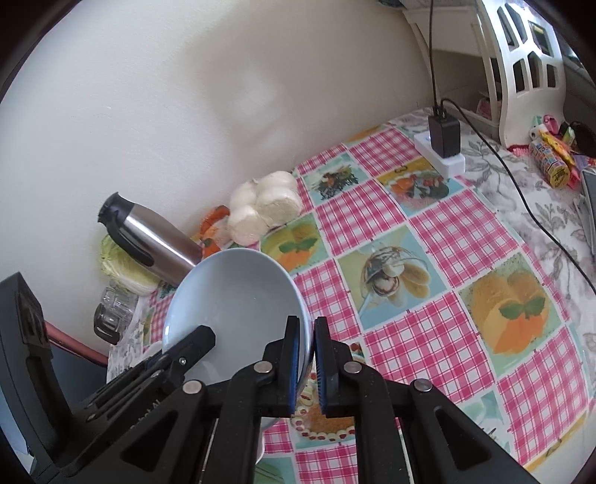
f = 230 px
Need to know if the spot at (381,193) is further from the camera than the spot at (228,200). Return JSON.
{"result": false}
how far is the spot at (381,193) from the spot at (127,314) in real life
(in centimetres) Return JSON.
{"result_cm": 76.4}
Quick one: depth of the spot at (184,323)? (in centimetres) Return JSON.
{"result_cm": 15.4}
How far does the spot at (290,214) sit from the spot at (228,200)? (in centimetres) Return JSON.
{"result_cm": 27.1}
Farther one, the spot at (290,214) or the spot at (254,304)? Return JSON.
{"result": "spot at (290,214)"}
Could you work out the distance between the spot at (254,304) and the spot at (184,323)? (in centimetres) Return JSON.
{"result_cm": 6.1}
